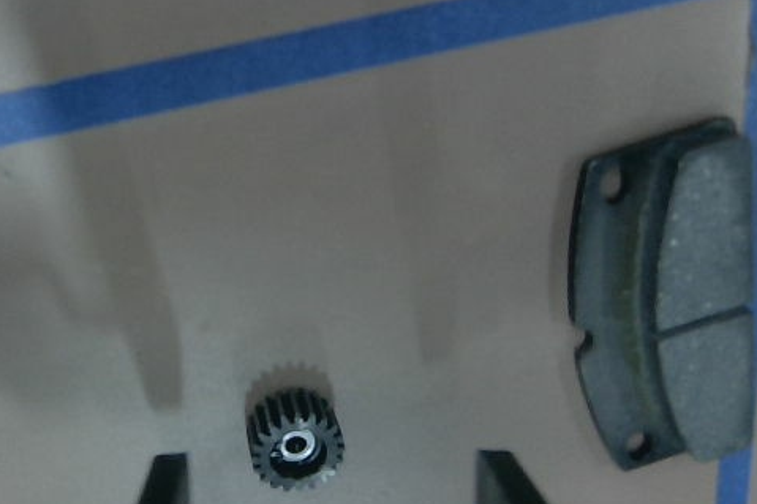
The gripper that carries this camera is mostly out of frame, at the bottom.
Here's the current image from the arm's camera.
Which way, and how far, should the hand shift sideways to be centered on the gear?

0.7cm to the left

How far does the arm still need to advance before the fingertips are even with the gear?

1.2cm

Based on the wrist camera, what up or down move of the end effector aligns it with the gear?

0.6cm up

